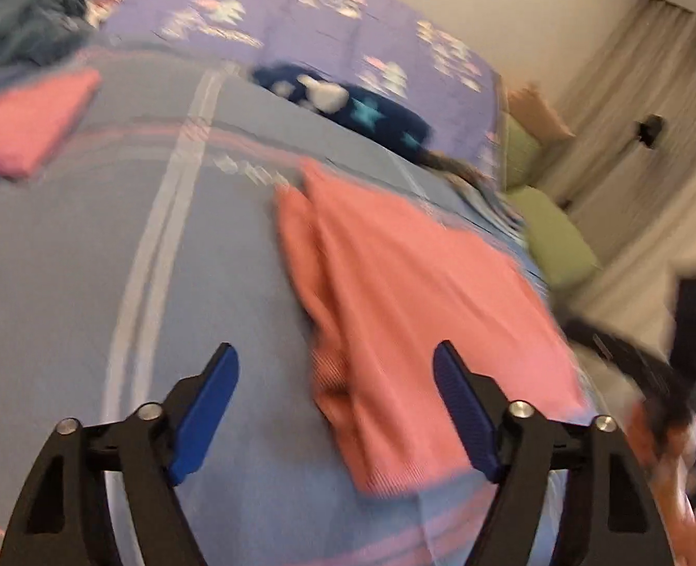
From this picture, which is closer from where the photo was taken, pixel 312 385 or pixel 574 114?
pixel 312 385

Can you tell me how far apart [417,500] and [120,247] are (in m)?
0.221

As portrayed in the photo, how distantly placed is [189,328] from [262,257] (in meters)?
0.073

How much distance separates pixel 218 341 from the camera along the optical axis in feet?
0.492

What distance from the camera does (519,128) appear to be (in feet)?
4.155

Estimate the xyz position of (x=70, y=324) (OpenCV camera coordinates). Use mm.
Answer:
(-134, 23, 111)

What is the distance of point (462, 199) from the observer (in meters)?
0.559

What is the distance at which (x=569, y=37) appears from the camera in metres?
1.021

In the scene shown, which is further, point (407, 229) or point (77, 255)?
point (407, 229)

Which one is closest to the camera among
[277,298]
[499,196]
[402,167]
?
[277,298]

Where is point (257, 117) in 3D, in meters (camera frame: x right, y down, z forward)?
(-0.106, -0.195, 0.332)

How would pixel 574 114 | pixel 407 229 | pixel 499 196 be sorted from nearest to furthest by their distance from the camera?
pixel 407 229 < pixel 499 196 < pixel 574 114

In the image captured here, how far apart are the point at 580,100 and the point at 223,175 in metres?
1.961

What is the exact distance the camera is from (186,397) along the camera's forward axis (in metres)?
0.077

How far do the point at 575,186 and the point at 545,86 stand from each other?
23.40 inches

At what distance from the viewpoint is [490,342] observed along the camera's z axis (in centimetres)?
28.3

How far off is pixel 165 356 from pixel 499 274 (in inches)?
15.85

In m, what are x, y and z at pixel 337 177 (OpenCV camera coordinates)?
(-0.010, -0.109, 0.321)

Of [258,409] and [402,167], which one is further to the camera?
[402,167]

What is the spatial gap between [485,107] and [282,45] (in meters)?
0.906

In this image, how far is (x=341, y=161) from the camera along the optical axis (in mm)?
363

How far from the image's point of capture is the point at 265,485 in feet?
0.382

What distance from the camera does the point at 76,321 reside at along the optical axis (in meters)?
0.113
